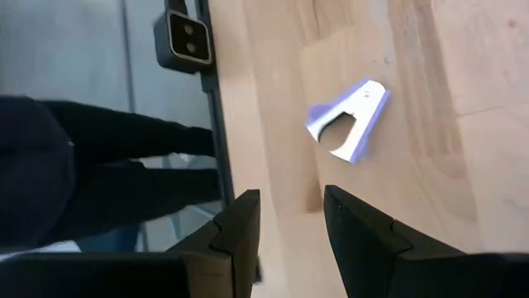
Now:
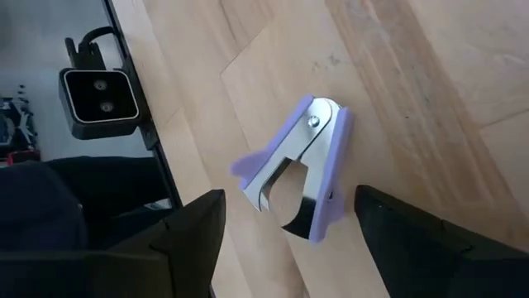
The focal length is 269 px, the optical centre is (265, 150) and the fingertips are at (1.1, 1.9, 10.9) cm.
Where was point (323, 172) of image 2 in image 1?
[367, 124]
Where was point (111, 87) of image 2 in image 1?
[194, 34]
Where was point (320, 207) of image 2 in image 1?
[360, 144]
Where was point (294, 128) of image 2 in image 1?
[353, 95]
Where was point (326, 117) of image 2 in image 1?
[375, 93]
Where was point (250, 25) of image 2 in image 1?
[334, 23]
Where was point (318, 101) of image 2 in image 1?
[373, 83]
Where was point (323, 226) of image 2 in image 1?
[358, 155]
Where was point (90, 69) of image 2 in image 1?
[184, 15]
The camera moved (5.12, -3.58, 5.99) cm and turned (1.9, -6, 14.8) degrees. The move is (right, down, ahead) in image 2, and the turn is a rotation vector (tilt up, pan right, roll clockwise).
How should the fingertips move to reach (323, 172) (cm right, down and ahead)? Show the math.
Match in image 1: (367, 124)
Lens distortion: small
Corrected for the turn = (367, 124) rotated by (-1.9, 6, -14.8) degrees = (390, 102)
Shift in y = 102 - 172 = -70 px
Pixels from centre = 102 - 150 = -48 px
Depth = (focal length * move down - pixels from centre * move ahead) / shift = (269 * (-3.58) - (-48) * 5.99) / (-70) = (-963.02 - (-287.52)) / (-70) = -675.5 / (-70) = 9.7 cm
Right of the camera = (x - centre x) * depth / focal length = (323 - 265) * 9.7 / 269 = 2.1 cm
Down from the camera = (y - centre y) * depth / focal length = (172 - 150) * 9.7 / 269 = 0.8 cm
From the fingertips = (right, down, depth) - fingertips = (2.1, 0.8, 9.7) - (1.1, 1.9, 10.9) = (1.0, -1.1, -1.2) cm
Between the fingers? maybe
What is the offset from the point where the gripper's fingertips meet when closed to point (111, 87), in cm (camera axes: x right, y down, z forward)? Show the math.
Match in image 1: (194, 34)
Lens distortion: small
Corrected for the turn = (194, 34) rotated by (-1.9, 6, -14.8) degrees = (199, 65)
Shift in x = 199 - 111 = 88 px
Pixels from centre = 199 - 265 = -66 px
Depth = (focal length * move right - pixels from centre * move ahead) / shift = (269 * 5.12 - (-66) * 5.99) / 88 = (1377.28 - (-395.34)) / 88 = 1772.62 / 88 = 20.1 cm
Right of the camera: about -11.6 cm
Down from the camera: about -4.8 cm
From the fingertips = (right, down, depth) - fingertips = (-11.6, -4.8, 20.1) - (1.1, 1.9, 10.9) = (-12.7, -6.7, 9.2) cm
Between the fingers? no
